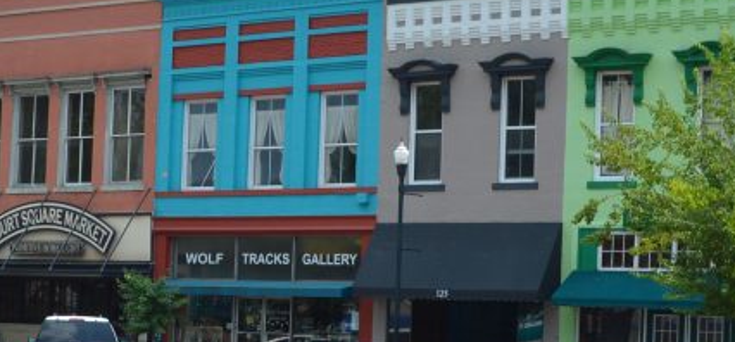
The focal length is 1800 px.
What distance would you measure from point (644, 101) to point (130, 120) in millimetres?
13556

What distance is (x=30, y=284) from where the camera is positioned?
4625 centimetres

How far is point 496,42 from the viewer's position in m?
38.6

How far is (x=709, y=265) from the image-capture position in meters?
29.8

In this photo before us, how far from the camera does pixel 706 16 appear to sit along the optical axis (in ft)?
119

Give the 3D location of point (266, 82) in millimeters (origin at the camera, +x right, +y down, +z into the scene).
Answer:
(-2339, -2064, 41760)

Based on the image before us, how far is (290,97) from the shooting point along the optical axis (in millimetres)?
41345

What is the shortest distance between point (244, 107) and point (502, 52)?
22.6ft

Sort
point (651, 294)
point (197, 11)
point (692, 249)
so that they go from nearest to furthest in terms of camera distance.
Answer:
point (692, 249)
point (651, 294)
point (197, 11)

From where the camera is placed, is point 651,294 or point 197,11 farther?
point 197,11

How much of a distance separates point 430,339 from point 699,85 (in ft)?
31.1

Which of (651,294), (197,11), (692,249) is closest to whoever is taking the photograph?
(692,249)

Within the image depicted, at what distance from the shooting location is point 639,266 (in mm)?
36010

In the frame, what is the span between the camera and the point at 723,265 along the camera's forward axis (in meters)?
29.3

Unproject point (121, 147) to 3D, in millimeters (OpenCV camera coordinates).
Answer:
(-6068, -580, 44180)

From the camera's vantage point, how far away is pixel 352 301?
4009cm

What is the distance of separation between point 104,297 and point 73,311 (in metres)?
0.93

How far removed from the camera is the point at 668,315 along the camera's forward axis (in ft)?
119

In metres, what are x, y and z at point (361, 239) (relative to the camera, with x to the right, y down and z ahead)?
(-0.14, 1.51, 40.06)

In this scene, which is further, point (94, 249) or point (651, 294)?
point (94, 249)

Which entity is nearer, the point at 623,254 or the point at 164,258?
the point at 623,254

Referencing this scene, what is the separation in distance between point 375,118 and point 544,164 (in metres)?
4.30

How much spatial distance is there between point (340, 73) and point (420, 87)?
2.07m
